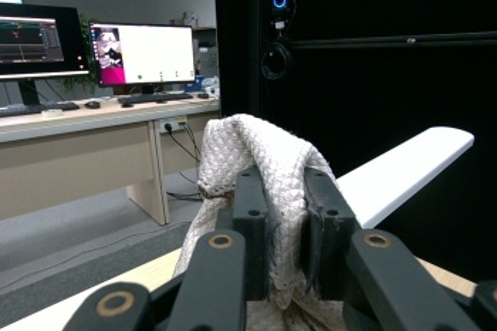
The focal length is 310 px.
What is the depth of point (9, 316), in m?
1.294
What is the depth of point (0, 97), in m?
3.985
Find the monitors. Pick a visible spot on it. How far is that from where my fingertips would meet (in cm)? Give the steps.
Where the fingertips would meet: pixel (281, 191), depth ~ 11.4 cm
Monitors: pixel (142, 54), depth ~ 191.8 cm
Ahead = object depth - fingertip depth = 191.8 - 11.4 = 180.4 cm
Right of the fingertips ~ -71.5 cm
Down from the fingertips ~ -73.7 cm
Distance = sqrt(ahead**2 + right**2 + down**2) = sqrt(180.4**2 + (-71.5)**2 + (-73.7)**2) = 207.6 cm
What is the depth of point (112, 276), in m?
1.516
